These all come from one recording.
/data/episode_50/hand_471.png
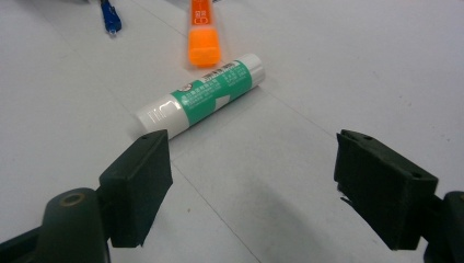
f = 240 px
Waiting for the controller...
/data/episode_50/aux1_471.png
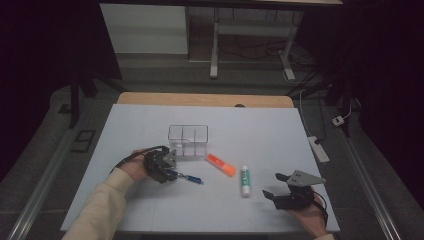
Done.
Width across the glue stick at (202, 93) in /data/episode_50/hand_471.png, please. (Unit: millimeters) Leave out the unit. 24
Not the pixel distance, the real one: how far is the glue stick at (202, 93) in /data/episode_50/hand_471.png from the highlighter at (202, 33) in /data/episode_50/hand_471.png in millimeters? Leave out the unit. 81
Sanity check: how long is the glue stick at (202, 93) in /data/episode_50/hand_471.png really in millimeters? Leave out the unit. 95
